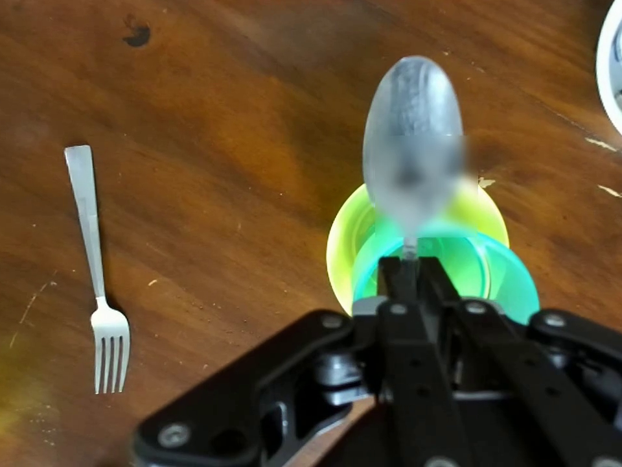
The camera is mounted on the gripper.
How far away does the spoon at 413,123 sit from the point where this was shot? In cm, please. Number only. 16.5
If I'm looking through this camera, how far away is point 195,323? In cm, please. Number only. 37.2
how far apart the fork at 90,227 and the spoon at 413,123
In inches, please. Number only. 11.1
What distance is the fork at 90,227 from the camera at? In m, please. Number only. 0.360
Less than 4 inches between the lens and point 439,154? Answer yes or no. No.
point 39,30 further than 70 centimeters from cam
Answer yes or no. No.
